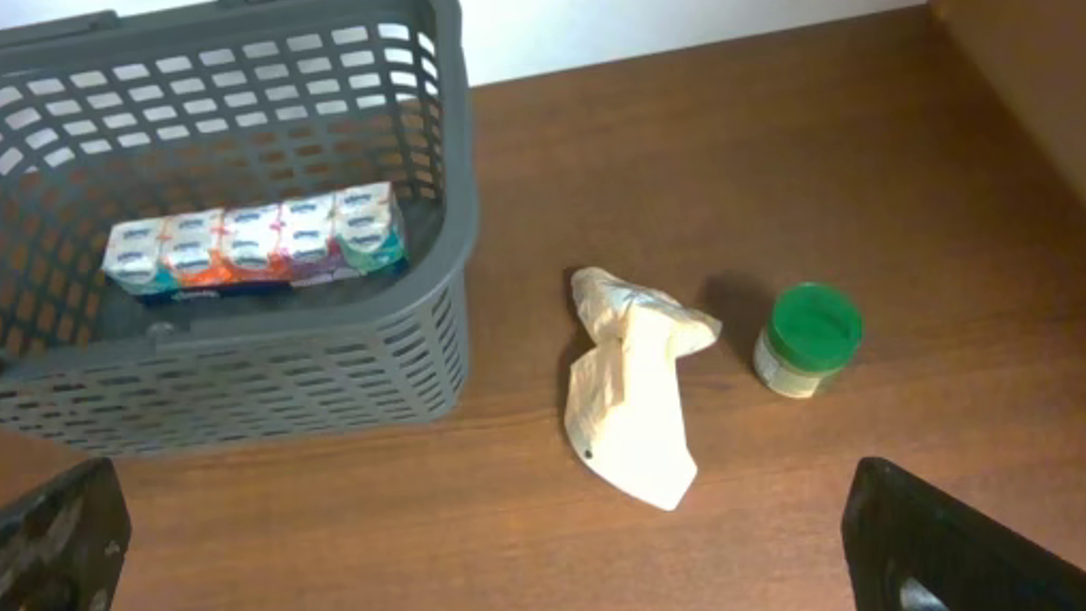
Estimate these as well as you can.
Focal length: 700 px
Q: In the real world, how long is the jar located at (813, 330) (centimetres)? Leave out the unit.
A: 9.7
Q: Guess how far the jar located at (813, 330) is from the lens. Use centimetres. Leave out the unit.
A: 52.3
